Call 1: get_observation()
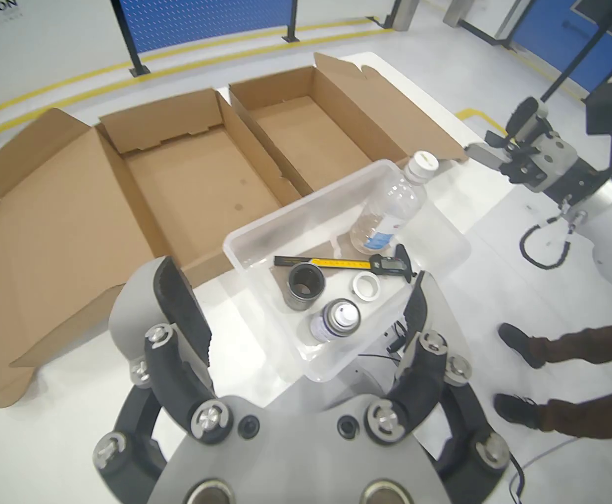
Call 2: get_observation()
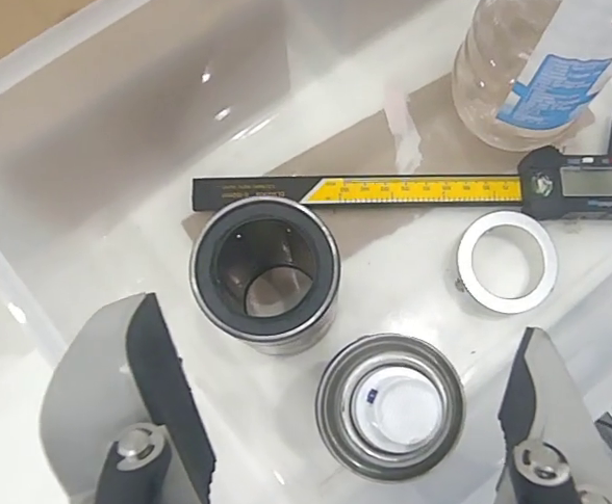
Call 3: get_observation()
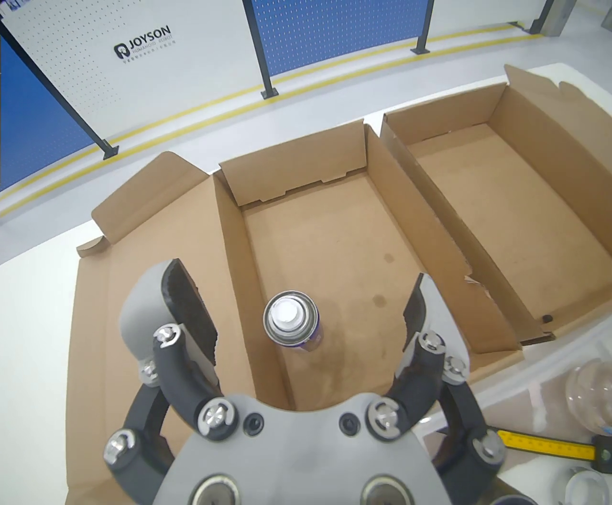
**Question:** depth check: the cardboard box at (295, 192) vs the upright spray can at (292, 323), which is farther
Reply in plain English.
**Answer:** The cardboard box, by depth.

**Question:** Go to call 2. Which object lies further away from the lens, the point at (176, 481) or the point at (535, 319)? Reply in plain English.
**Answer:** The point at (535, 319) sits farther back.

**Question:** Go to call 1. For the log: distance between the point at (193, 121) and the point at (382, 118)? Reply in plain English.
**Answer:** approx 38.5cm

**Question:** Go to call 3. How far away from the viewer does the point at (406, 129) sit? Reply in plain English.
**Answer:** Somewhere near 33.1cm.

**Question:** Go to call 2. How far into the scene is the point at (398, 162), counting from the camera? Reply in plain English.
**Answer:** Somewhere near 25.8cm.

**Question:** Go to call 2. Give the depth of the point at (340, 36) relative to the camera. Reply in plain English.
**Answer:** About 25.6cm from the camera.

